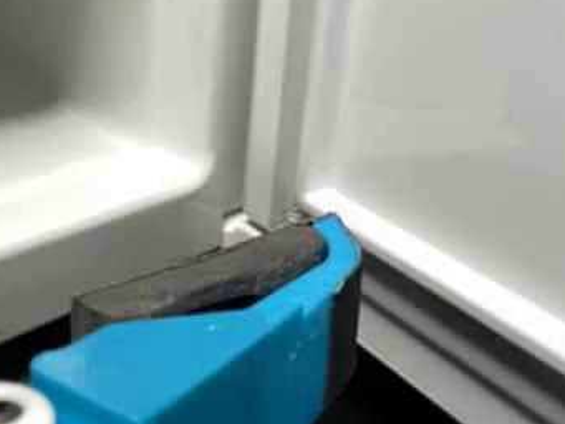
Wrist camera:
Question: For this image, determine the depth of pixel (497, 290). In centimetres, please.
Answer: about 19.8 cm

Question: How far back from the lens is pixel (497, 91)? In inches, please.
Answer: about 7.4 in

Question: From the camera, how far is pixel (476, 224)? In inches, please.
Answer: about 8.0 in

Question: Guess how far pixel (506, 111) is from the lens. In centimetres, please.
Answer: about 18.7 cm

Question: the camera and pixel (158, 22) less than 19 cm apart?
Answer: no

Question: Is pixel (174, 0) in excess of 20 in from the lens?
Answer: no

